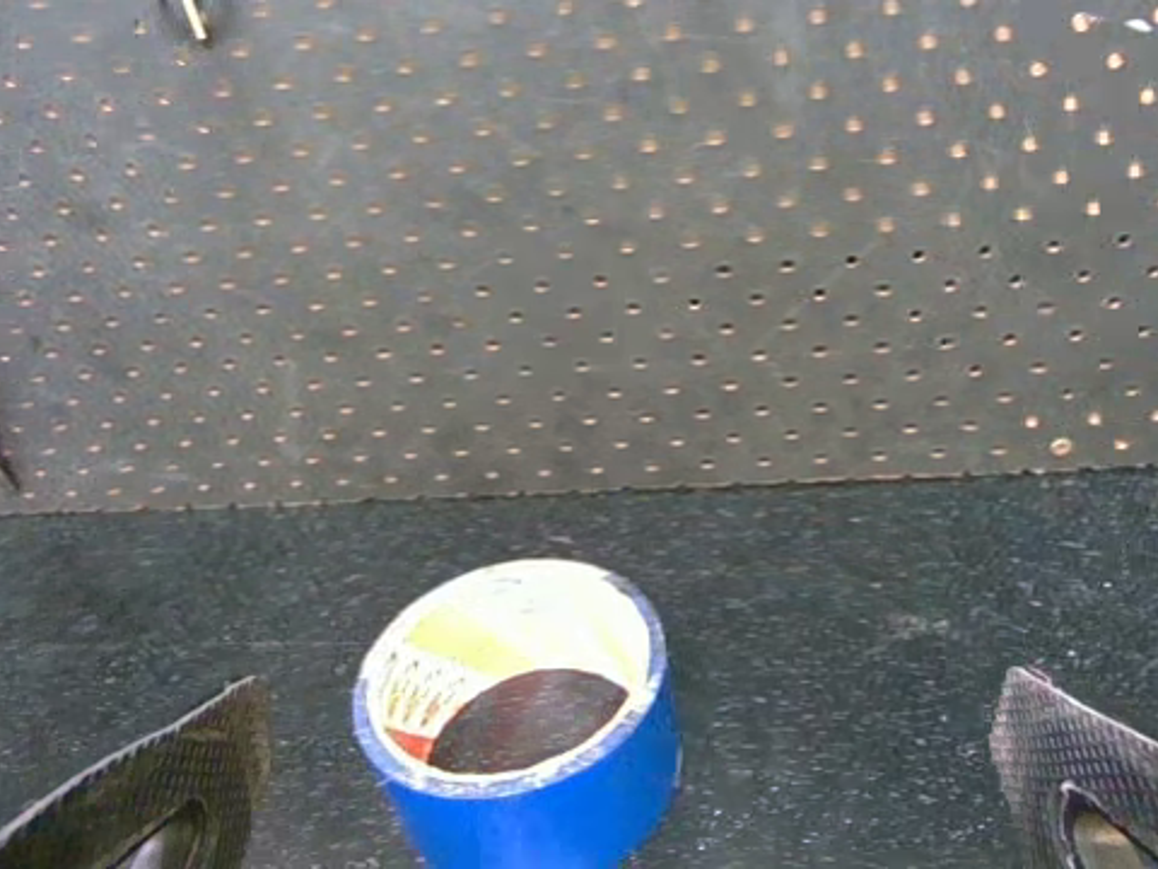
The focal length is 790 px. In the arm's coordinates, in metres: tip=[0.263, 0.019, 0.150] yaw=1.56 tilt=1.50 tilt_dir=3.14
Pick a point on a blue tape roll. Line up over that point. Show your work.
Blue tape roll: pixel (565, 812)
Where the gripper would land: below the picture
Gap right in the picture ≈ -0.032 m
Gap up in the picture ≈ 0.054 m
Picture right, in the arm's axes = (cos(yaw), sin(yaw)) = (cos(1.56), sin(1.56)) = (0.011, 1.000)
Picture up, in the arm's axes = (-sin(yaw), cos(yaw)) = (-1.000, 0.011)
Move = gap right * picture right + gap up * picture up = -0.032 * (0.011, 1.000) + 0.054 * (-1.000, 0.011) = (-0.054, -0.031) m
New position = tip + move = (0.263, 0.019) + (-0.054, -0.031) = (0.209, -0.012) m
Length of the move = sqrt((-0.054)^2 + (-0.031)^2) = 0.062 m
Lined up to begin with (within 0.02 m)? 0.062 >= 0.02, so no
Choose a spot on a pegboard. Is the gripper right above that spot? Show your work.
Pegboard: pixel (382, 249)
Where the gripper would land: below the picture
Gap right in the picture ≈ -0.114 m
Gap up in the picture ≈ 0.256 m
Picture right, in the arm's axes = (cos(yaw), sin(yaw)) = (cos(1.56), sin(1.56)) = (0.011, 1.000)
Picture up, in the arm's axes = (-sin(yaw), cos(yaw)) = (-1.000, 0.011)
Move = gap right * picture right + gap up * picture up = -0.114 * (0.011, 1.000) + 0.256 * (-1.000, 0.011) = (-0.257, -0.111) m
New position = tip + move = (0.263, 0.019) + (-0.257, -0.111) = (0.006, -0.092) m
Length of the move = sqrt((-0.257)^2 + (-0.111)^2) = 0.280 m
Lined up (within 0.02 m)? 0.280 >= 0.02, so no
